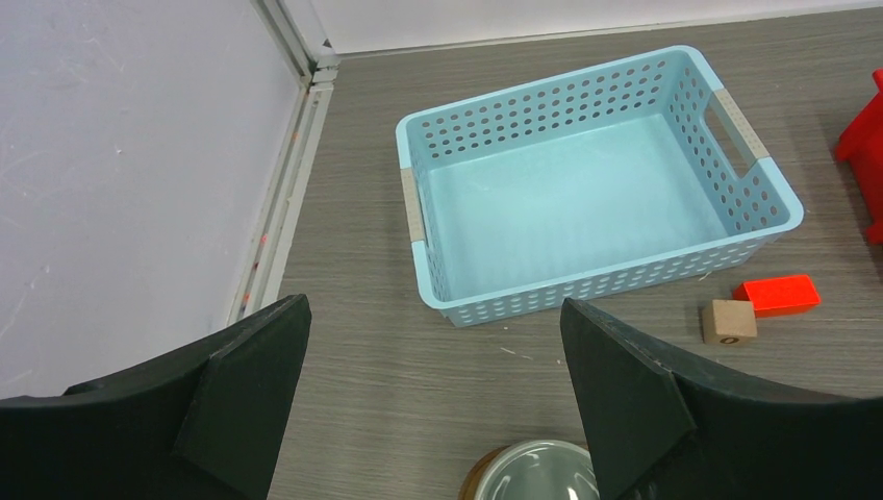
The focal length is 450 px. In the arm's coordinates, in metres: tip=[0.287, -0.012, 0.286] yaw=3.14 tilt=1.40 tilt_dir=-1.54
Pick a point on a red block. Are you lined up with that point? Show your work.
Red block: pixel (783, 296)
Where the gripper would land if lowered straight down: (493, 429)
Gap right in the image ≈ 0.242 m
Gap up in the image ≈ 0.088 m
Image right, in the arm's axes = (cos(yaw), sin(yaw)) = (cos(3.14), sin(3.14)) = (-1.000, 0.002)
Image up, in the arm's axes = (-sin(yaw), cos(yaw)) = (-0.002, -1.000)
Move = gap right × image right + gap up × image up = 0.242 × (-1.000, 0.002) + 0.088 × (-0.002, -1.000) = (-0.242, -0.088) m
Goal = tip + move = (0.287, -0.012) + (-0.242, -0.088) = (0.045, -0.100) m
Distance to move = √((-0.242)² + (-0.088)²) = 0.258 m
Lined up (within 0.02 m)? 0.258 ≥ 0.02, so no
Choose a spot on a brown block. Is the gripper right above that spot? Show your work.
Brown block: pixel (728, 315)
Where the gripper would land if lowered straight down: (493, 429)
Gap right in the image ≈ 0.195 m
Gap up in the image ≈ 0.074 m
Image right, in the arm's axes = (cos(yaw), sin(yaw)) = (cos(3.14), sin(3.14)) = (-1.000, 0.002)
Image up, in the arm's axes = (-sin(yaw), cos(yaw)) = (-0.002, -1.000)
Move = gap right × image right + gap up × image up = 0.195 × (-1.000, 0.002) + 0.074 × (-0.002, -1.000) = (-0.195, -0.074) m
Goal = tip + move = (0.287, -0.012) + (-0.195, -0.074) = (0.092, -0.086) m
Distance to move = √((-0.195)² + (-0.074)²) = 0.209 m
Lined up (within 0.02 m)? 0.209 ≥ 0.02, so no
